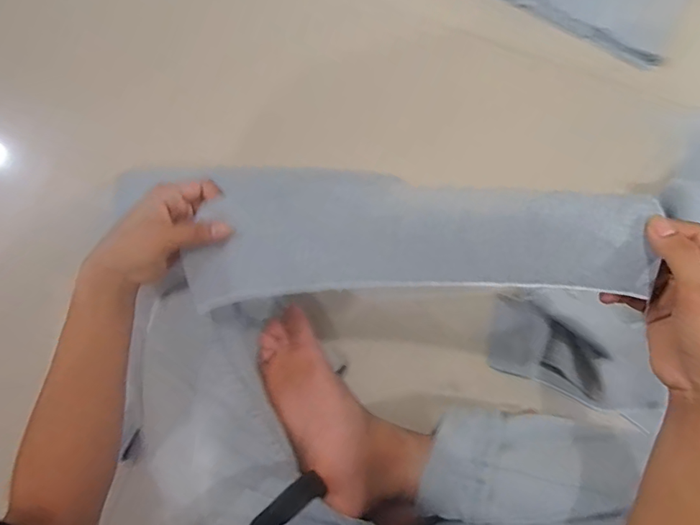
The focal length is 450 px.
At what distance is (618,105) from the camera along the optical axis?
2.213 ft

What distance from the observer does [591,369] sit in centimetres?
59.3

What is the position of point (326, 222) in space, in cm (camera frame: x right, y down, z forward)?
(-2.1, -3.6, 40.9)

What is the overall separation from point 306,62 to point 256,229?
1.184 feet

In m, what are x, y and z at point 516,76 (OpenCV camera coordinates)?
(0.262, -0.292, 0.711)

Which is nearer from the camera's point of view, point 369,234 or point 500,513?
point 369,234

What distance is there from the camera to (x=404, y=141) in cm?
75.9

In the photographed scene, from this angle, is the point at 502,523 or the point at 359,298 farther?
the point at 359,298

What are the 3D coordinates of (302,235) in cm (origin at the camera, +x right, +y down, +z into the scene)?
(-4.3, -2.5, 41.3)

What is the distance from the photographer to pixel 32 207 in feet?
2.304

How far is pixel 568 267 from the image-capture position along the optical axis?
345mm

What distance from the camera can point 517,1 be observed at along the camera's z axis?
0.689m

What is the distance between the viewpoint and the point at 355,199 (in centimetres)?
40.3

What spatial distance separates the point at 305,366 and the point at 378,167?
0.390 m

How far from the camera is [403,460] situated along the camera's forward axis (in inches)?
20.13

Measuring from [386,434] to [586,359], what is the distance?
286mm

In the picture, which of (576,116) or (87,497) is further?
(576,116)

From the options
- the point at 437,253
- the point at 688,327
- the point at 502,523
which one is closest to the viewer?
the point at 688,327

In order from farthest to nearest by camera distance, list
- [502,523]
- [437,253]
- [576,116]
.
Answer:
1. [576,116]
2. [502,523]
3. [437,253]

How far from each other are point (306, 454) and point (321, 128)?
47.1 cm

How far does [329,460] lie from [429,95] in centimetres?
56.5

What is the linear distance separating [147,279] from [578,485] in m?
0.477

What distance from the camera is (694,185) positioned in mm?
642
